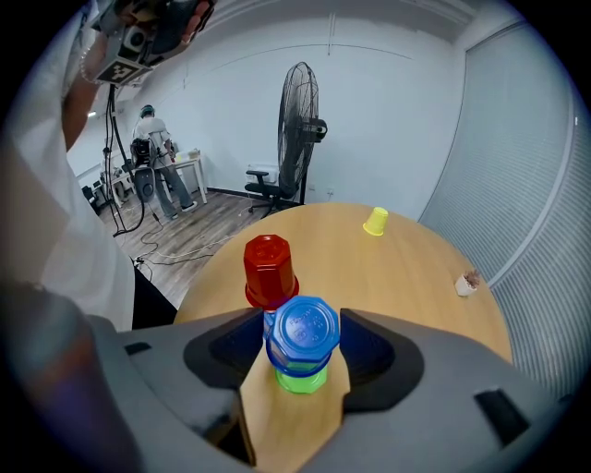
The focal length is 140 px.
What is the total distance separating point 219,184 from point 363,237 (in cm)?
278.9

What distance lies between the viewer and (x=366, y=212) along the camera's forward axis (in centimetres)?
55.3

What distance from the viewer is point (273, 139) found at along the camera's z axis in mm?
1594

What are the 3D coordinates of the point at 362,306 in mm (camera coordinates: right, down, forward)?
(128, 131, 247)

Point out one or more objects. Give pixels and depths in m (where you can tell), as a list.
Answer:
- blue cup [302, 333]: 0.079 m
- upside-down red cup [269, 269]: 0.121 m
- green cup [302, 380]

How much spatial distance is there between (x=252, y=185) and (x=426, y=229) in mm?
1619

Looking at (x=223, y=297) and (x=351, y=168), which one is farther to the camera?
(x=351, y=168)

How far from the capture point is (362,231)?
1.445ft

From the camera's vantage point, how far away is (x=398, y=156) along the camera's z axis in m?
1.18

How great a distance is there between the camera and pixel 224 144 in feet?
6.00

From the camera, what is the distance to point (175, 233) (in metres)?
1.51

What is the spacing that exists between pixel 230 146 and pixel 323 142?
1455 mm

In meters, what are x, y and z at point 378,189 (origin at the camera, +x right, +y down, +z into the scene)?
(0.987, -0.619, 1.522)

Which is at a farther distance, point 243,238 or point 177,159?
point 177,159

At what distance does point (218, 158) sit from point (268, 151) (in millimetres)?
1026

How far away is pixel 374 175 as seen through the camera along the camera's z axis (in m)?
1.44

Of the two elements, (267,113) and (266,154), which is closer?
(267,113)

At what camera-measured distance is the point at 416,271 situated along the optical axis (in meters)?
0.32
